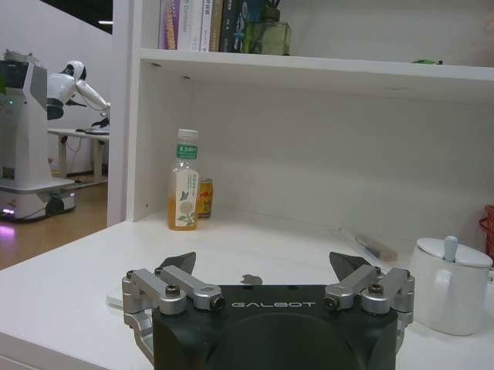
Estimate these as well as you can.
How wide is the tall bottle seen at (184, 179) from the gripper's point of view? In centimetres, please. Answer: About 5.6 centimetres
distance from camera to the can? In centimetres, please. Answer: About 69.6 centimetres
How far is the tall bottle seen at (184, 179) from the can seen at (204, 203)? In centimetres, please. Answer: About 11.7 centimetres
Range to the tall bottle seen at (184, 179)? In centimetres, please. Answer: About 59.6 centimetres
